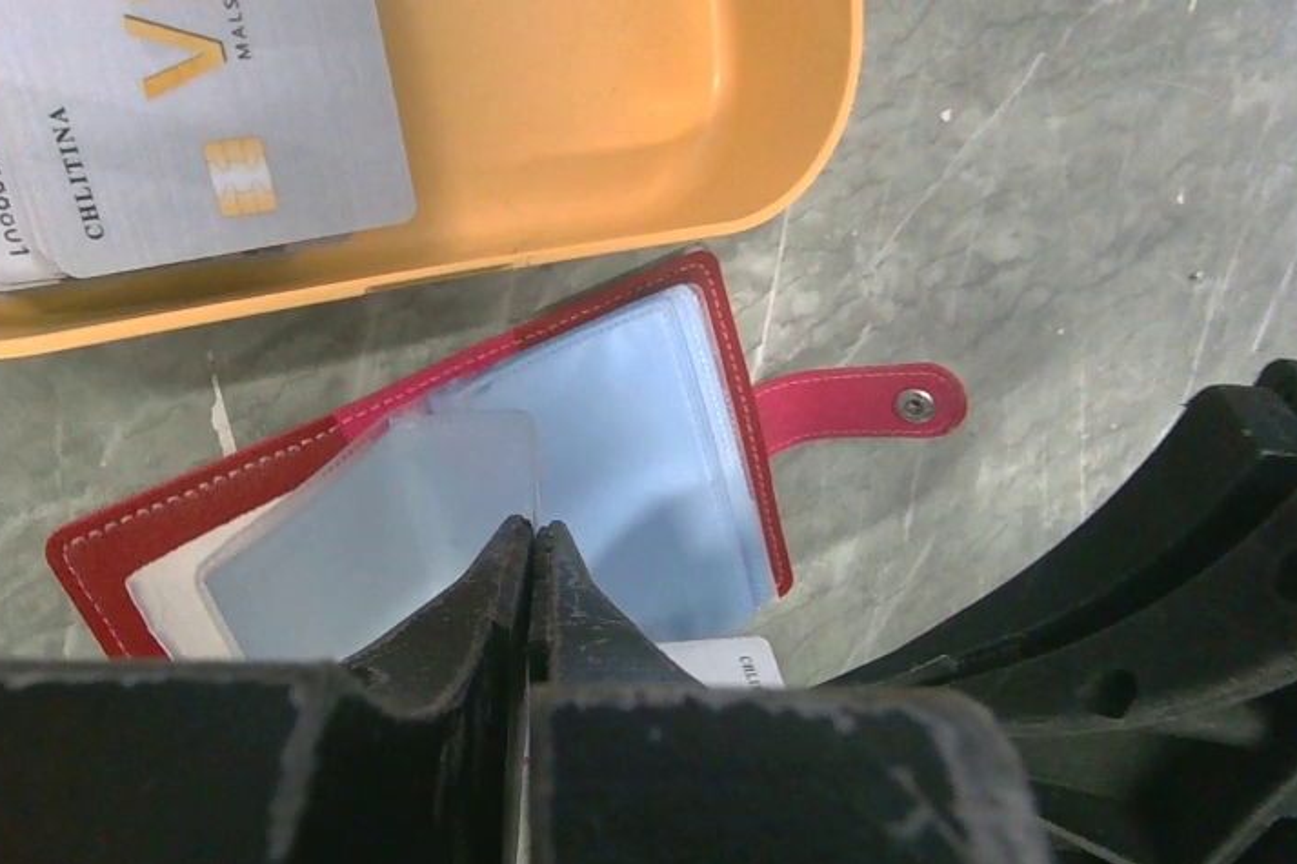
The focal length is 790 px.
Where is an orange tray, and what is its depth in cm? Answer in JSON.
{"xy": [621, 126], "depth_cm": 17.8}
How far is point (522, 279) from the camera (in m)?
0.179
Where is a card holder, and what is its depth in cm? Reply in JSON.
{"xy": [659, 432], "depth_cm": 19.3}
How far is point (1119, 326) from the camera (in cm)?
29.0
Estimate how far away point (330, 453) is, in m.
0.163
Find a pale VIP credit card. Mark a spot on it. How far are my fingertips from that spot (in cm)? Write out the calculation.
Where the fingertips would meet: pixel (536, 533), depth ≈ 14.9 cm
Pale VIP credit card: pixel (199, 113), depth ≈ 11.5 cm
Ahead = object depth − fingertip depth = 11.5 − 14.9 = -3.4 cm
Right of the fingertips ≈ -4.9 cm
Down from the fingertips ≈ -6.6 cm
Distance = √(ahead² + right² + down²) = √((-3.4)² + (-4.9)² + (-6.6)²) = 8.9 cm
